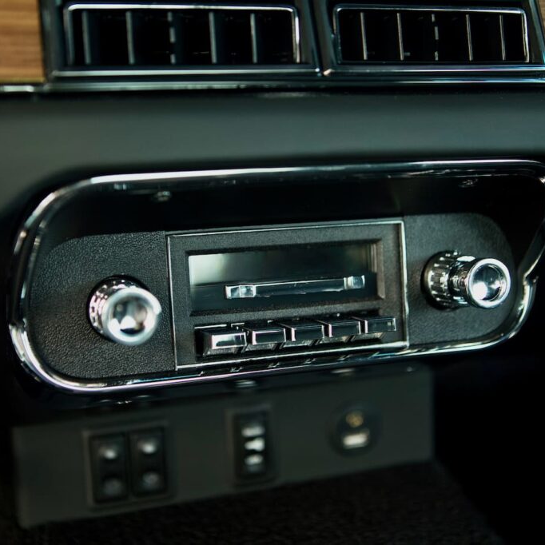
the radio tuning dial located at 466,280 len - 39 millimeters
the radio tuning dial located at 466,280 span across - 22 millimeters
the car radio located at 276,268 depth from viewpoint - 501 millimeters
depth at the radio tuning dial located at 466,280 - 494 millimeters
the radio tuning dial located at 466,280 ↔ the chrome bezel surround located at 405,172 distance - 58 millimeters
